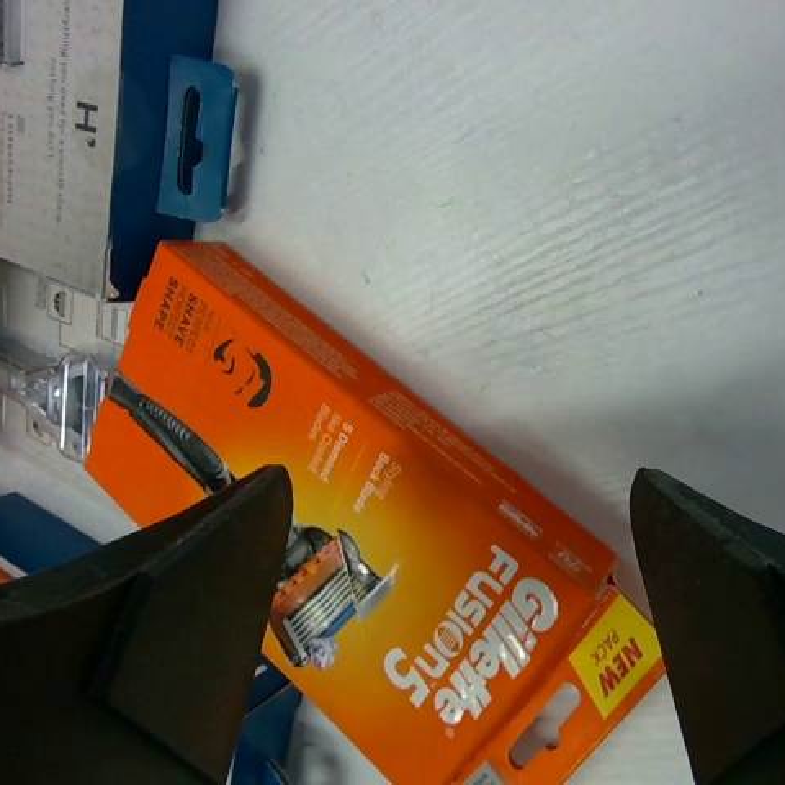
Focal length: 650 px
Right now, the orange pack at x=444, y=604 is 0.05 m from the gripper tips.
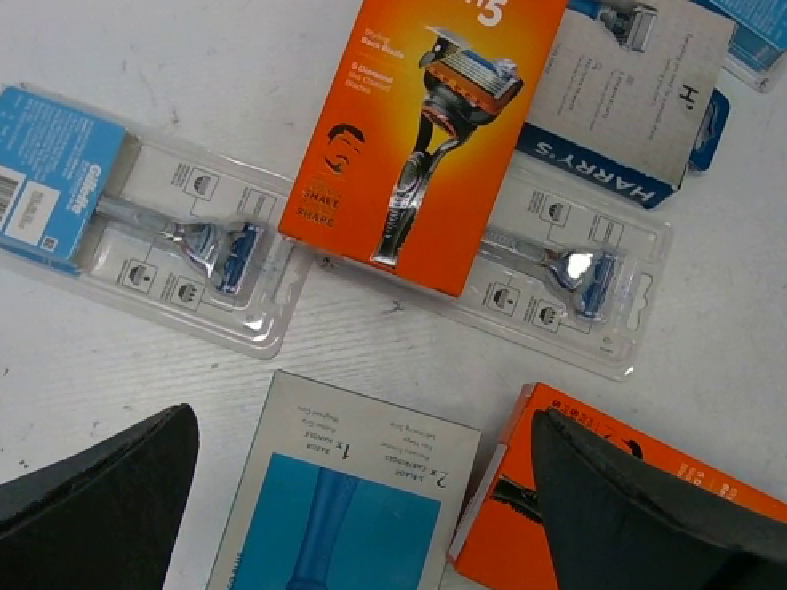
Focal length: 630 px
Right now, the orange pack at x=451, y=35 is 0.25 m from the gripper tips.
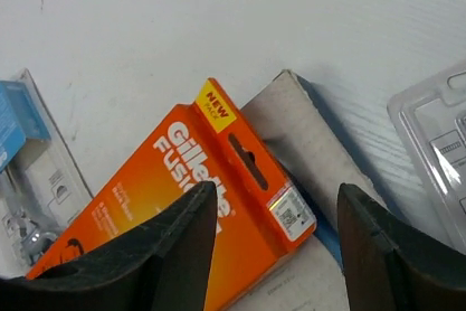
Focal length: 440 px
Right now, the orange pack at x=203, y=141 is 0.09 m from the gripper tips.
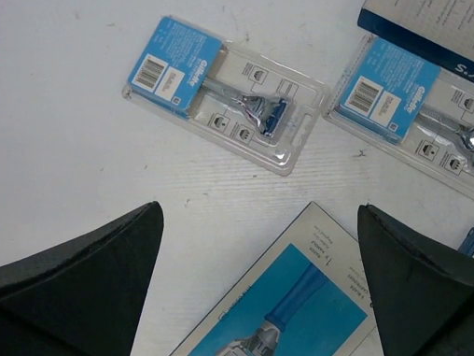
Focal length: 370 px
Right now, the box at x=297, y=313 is 0.20 m from the gripper tips.
